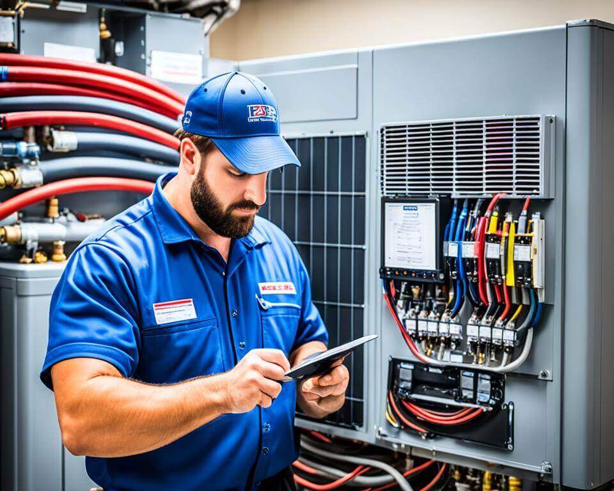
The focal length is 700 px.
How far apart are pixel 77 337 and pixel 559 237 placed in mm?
1204

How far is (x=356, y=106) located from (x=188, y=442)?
3.89 ft

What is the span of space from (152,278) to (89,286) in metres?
0.14

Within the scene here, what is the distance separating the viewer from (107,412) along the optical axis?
1.22 metres

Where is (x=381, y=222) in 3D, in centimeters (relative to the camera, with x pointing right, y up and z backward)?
(22, 7, -209)

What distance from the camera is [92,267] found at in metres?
1.34

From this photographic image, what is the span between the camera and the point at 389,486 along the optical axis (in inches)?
87.0

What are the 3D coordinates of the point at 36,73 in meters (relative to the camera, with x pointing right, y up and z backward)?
(-0.79, 0.50, -2.05)

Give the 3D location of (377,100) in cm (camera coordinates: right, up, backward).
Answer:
(21, 44, -214)

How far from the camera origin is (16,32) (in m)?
2.14

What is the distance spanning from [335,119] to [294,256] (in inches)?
24.9

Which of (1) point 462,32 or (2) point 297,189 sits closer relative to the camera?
(2) point 297,189

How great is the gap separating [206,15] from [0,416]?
1.54m

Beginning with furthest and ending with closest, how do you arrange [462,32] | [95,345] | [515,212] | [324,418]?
1. [462,32]
2. [324,418]
3. [515,212]
4. [95,345]

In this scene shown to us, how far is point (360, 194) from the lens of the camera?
217 centimetres

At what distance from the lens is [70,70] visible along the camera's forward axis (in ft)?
7.04

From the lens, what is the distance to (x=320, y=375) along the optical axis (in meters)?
1.55

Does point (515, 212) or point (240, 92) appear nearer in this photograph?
point (240, 92)

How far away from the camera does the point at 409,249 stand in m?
2.04

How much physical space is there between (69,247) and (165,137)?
1.58 ft

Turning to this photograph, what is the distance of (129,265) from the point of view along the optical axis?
1.38 metres

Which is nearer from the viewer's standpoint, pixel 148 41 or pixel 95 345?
pixel 95 345

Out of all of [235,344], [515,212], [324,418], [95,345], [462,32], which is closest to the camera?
[95,345]
